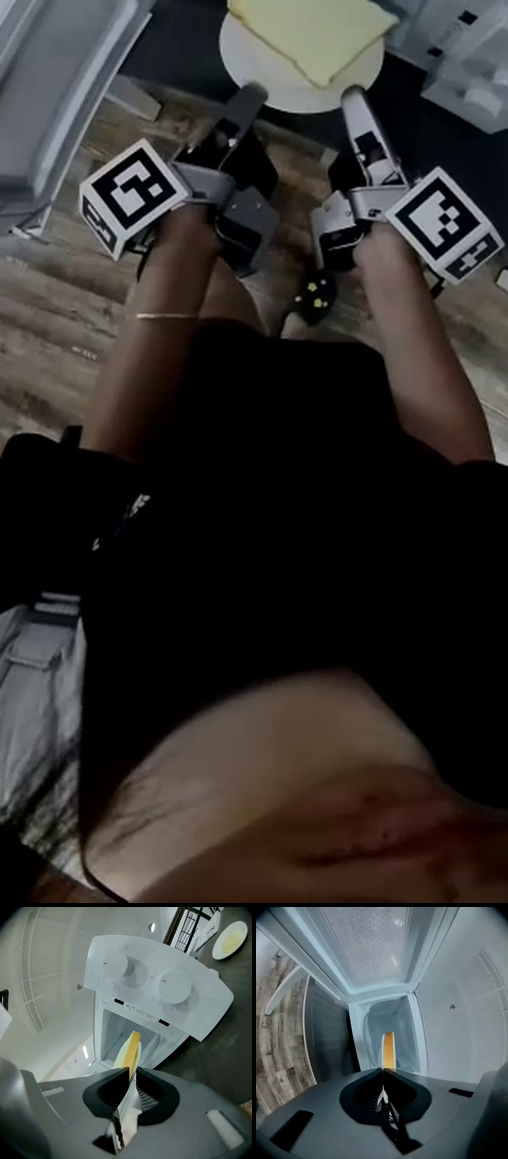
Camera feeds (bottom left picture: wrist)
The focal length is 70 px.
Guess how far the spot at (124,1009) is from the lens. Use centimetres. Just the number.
15
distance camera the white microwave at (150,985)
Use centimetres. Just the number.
8
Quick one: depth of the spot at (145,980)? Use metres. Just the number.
0.08
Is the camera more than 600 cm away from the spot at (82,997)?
No.
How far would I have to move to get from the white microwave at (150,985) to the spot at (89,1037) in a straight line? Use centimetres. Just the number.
244
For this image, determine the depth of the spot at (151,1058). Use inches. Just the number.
8
